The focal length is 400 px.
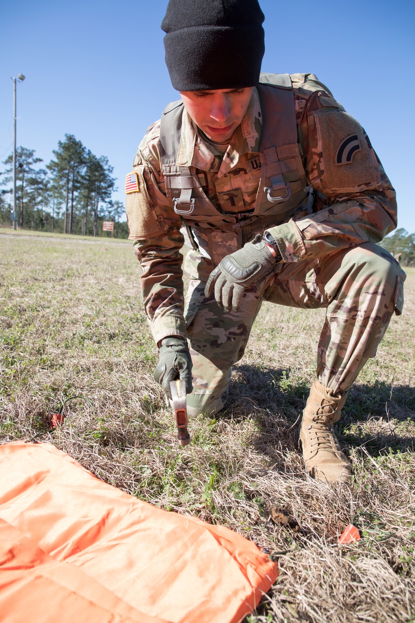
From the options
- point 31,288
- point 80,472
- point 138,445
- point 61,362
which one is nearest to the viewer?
point 80,472

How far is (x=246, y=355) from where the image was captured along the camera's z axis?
3074 mm

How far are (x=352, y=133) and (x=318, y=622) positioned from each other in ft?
5.96

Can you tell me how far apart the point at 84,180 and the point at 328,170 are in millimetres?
46066

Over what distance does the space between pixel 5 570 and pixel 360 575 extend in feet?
3.35

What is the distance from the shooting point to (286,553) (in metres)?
1.26

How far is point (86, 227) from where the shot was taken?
168ft

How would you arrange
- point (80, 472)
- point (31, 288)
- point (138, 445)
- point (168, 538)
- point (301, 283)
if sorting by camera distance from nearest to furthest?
point (168, 538) < point (80, 472) < point (138, 445) < point (301, 283) < point (31, 288)

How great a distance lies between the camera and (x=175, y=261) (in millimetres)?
2203

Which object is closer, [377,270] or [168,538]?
[168,538]

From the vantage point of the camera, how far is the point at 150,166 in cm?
207

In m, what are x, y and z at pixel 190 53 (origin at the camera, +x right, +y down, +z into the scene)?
(-0.07, -1.04, 1.62)

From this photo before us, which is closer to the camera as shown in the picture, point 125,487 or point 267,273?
point 125,487

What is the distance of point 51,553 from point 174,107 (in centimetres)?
203

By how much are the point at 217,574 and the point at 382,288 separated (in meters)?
1.20

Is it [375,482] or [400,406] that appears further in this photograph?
[400,406]

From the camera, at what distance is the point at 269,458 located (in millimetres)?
1767

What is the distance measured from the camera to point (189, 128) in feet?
6.44

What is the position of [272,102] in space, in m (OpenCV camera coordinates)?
(0.31, -1.00, 1.92)

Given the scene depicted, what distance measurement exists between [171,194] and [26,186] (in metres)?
49.6

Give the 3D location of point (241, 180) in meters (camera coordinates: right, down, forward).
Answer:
(0.17, -0.66, 2.02)

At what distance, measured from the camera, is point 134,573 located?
1177mm

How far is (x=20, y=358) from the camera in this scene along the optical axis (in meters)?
2.56
